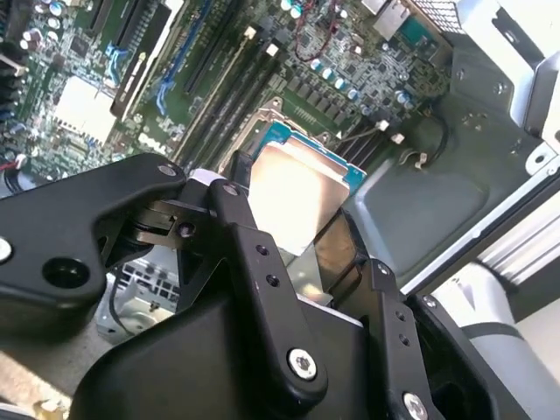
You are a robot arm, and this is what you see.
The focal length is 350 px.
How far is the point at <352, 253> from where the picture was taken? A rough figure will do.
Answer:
Maybe 13 centimeters.
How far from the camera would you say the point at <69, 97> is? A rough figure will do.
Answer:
29 centimeters.
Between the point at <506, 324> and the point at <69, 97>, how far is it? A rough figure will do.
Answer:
I get 48 centimeters.
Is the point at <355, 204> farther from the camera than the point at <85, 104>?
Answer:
Yep.
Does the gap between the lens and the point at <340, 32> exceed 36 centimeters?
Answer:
Nope.
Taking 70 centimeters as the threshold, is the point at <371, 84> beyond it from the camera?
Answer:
Nope.
